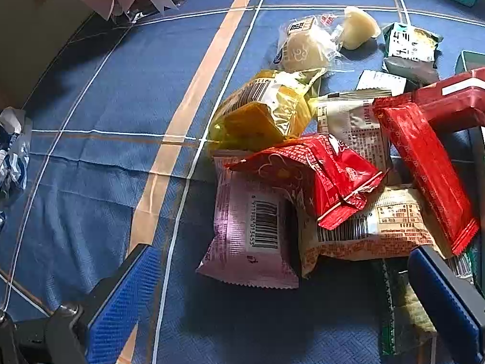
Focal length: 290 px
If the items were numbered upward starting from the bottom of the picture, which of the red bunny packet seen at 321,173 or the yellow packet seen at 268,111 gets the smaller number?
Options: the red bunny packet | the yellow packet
the red bunny packet
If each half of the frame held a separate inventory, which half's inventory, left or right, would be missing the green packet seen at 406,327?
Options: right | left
left
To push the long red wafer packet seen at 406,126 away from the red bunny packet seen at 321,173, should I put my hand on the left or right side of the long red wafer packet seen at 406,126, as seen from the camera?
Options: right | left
left
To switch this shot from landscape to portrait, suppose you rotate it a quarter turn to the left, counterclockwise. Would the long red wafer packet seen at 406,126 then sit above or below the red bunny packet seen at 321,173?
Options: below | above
above
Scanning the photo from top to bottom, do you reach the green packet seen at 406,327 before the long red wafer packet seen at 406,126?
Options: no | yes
no
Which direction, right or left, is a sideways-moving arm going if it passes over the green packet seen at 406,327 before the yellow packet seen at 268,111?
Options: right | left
left
